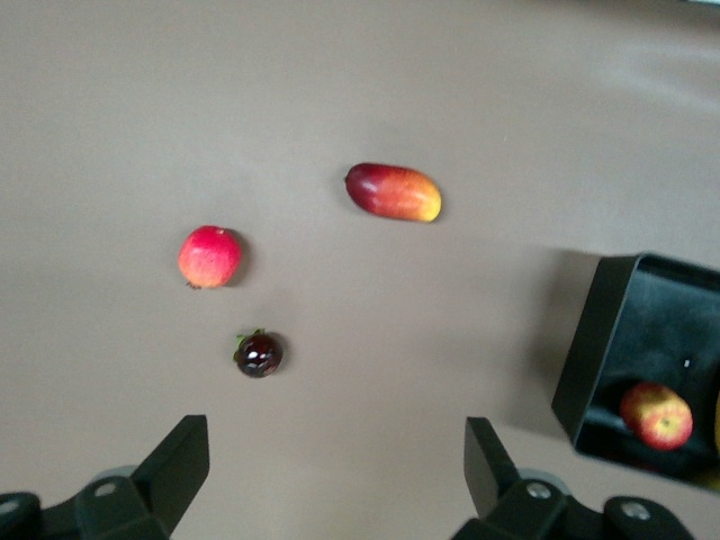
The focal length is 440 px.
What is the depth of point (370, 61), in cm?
56.0
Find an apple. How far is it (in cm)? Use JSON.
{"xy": [658, 415], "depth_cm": 51.3}
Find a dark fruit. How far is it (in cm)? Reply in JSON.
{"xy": [260, 354], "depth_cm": 56.3}
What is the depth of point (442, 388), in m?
0.599
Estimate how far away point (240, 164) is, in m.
0.586
